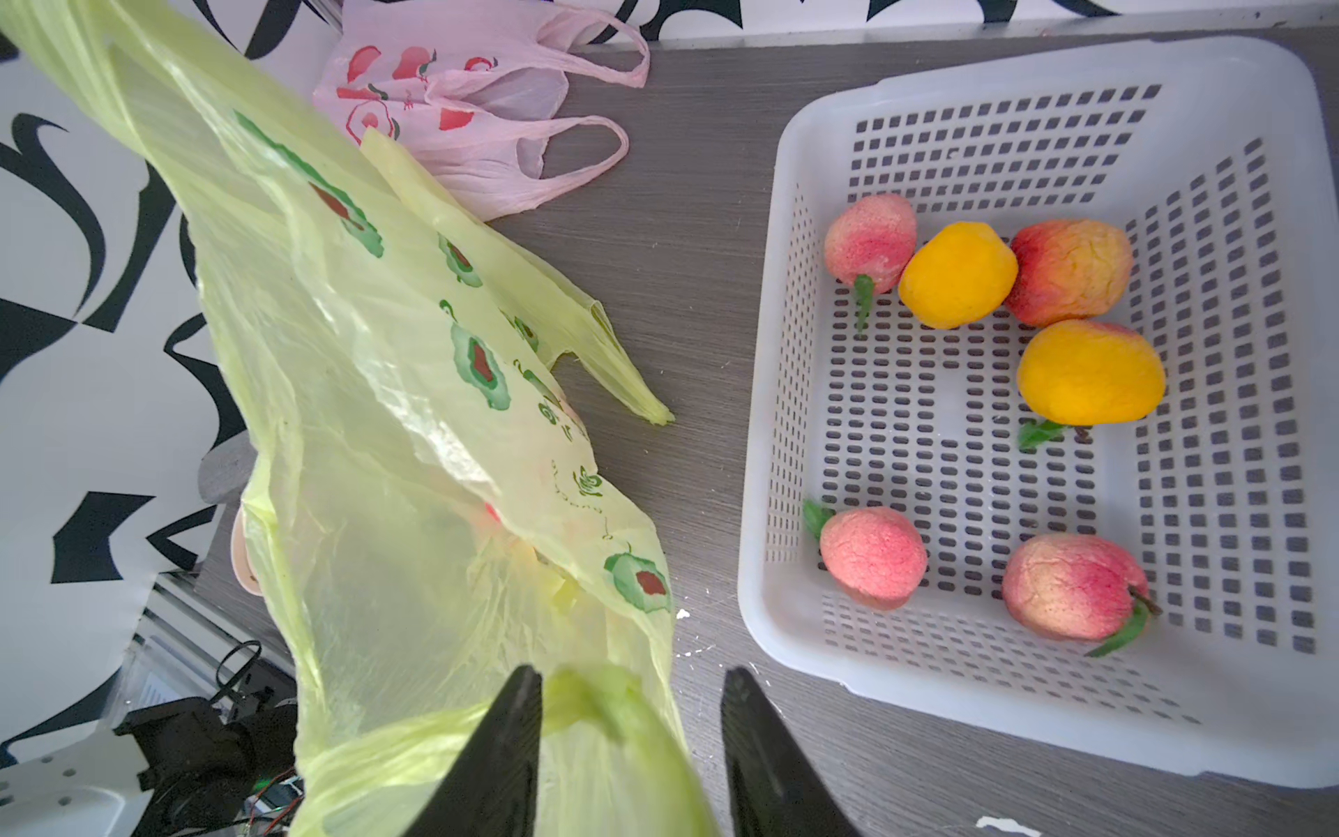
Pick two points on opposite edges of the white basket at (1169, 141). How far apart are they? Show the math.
Physical size ~ 34.8 cm
Opposite edges: (1039, 55), (1039, 740)
Apparent size = 740 - 55 = 685 px
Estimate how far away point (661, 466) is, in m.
0.41
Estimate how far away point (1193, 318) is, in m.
0.28
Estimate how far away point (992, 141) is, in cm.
31.2
